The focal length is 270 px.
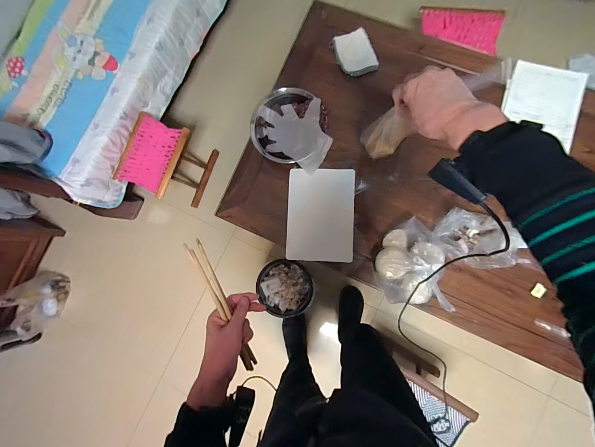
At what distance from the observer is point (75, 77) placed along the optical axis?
109.9 cm

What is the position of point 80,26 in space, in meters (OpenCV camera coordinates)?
(-0.865, -0.786, 1.079)

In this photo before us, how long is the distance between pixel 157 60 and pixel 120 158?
0.446 m

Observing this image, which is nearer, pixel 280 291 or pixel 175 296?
pixel 280 291

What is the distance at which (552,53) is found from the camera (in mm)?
1533

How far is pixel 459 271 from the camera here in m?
0.777

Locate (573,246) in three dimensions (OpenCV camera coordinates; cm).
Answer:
(23.3, 1.9, 22.8)

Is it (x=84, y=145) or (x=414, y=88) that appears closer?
(x=414, y=88)

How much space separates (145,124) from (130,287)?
1238mm

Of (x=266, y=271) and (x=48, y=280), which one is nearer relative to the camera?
(x=266, y=271)

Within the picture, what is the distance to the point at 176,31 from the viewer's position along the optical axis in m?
1.146

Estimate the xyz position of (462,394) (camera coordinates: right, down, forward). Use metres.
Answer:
(0.777, 0.803, 1.269)

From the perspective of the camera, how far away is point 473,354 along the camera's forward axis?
4.116 feet

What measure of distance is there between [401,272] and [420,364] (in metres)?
0.790

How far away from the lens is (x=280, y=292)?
1136 mm

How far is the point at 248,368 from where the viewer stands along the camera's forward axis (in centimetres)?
46.9

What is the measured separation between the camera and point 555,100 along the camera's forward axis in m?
0.798

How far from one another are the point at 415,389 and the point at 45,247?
78.08 inches

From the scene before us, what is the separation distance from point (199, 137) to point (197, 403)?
4.928 ft

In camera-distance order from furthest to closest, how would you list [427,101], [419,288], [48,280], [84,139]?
[48,280]
[84,139]
[419,288]
[427,101]

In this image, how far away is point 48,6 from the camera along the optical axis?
3.715 feet

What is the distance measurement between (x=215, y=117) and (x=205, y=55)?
1.040 ft

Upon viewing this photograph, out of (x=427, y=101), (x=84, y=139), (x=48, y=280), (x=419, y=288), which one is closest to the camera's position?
(x=427, y=101)
